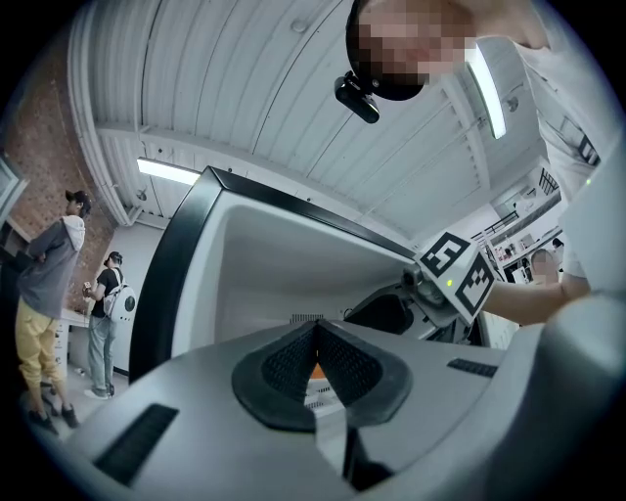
The camera sees point (363, 188) at a depth of 2.02 metres.
The distance from point (363, 188) to point (428, 163) is 1.02 metres.
Point (338, 199) and point (324, 217) sit about 2.05 metres from each other.
Seen from the camera, of point (429, 131) and point (324, 217) the further one is point (429, 131).
Point (428, 163) appears at a camera distance of 1.58 metres.
